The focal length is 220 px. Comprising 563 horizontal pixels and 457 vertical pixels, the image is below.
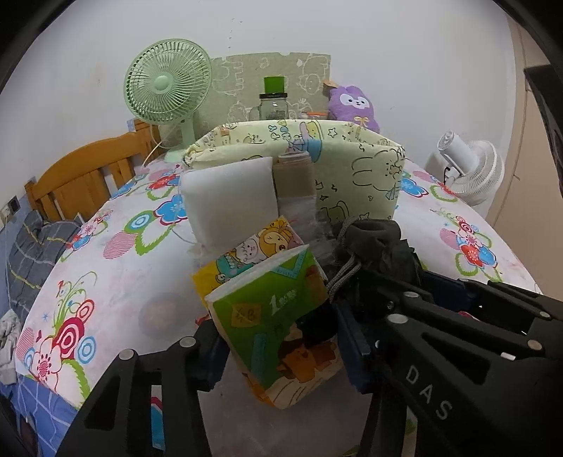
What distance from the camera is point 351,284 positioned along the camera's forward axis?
0.123 m

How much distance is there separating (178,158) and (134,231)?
0.313 m

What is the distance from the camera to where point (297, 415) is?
97 mm

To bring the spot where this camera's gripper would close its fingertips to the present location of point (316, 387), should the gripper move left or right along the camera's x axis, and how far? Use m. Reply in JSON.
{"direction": "right", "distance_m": 0.019}

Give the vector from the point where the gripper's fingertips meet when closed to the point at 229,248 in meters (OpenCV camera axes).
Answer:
(-0.042, -0.032, 0.036)

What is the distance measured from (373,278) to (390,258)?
1.6cm

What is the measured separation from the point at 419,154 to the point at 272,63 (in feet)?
2.092

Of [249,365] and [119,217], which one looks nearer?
[249,365]

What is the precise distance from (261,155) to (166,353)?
0.142 m

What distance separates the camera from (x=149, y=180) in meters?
0.394

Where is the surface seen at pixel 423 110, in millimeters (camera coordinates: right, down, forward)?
(522, -506, 567)

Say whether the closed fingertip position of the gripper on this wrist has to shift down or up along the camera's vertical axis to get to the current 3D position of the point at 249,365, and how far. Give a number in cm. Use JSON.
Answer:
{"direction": "down", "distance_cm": 1.8}

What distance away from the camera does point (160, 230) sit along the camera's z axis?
0.798ft

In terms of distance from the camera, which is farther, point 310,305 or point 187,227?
point 187,227

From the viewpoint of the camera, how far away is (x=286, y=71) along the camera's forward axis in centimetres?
49.5

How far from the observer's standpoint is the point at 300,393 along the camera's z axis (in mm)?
99

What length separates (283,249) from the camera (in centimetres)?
12.4

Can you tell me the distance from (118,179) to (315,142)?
801 mm

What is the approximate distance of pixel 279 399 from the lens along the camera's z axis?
9.4 cm

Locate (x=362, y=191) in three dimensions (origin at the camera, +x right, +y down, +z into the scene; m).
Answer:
(0.070, -0.048, 0.179)

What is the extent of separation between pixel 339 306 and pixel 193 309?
0.116m

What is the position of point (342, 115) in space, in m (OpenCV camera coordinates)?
(0.161, -0.357, 0.500)

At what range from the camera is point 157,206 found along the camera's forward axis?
0.293 meters

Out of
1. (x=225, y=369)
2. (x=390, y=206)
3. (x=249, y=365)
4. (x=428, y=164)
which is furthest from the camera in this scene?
(x=428, y=164)

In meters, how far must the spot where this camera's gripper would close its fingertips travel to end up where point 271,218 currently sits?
0.066

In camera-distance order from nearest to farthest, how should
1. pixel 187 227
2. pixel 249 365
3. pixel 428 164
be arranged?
1. pixel 249 365
2. pixel 187 227
3. pixel 428 164
